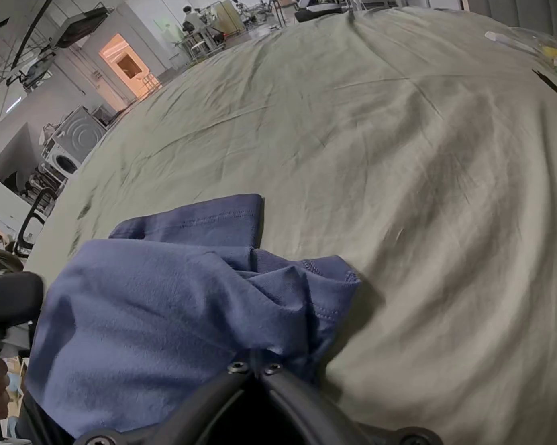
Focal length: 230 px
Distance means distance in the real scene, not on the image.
1. Q: distance between point x=138, y=288 and point x=405, y=162?
approx. 18.5 centimetres
2. What's the length of the vector from point x=164, y=355 to point x=344, y=103?
approx. 23.8 centimetres
3. depth of point x=164, y=355
approx. 9.3 centimetres
